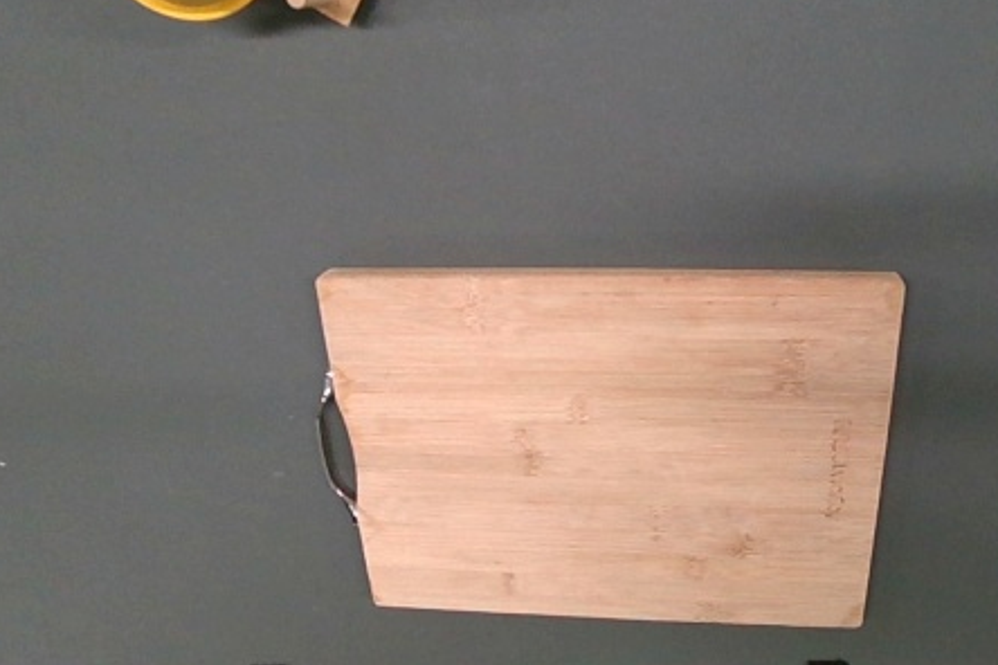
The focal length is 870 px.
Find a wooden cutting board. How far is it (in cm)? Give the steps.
Position in the image: (628, 445)
Opposite edges: (352, 444), (885, 450)
Size in pixels = sqrt((885 - 352)**2 + (450 - 444)**2) = 533 px
True size ~ 32.5 cm
Distance = focal length * true size / size in pixels = 870 * 32.5 / 533 = 53.0 cm
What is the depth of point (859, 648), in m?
0.587
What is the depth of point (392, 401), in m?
0.531
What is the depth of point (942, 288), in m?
0.480
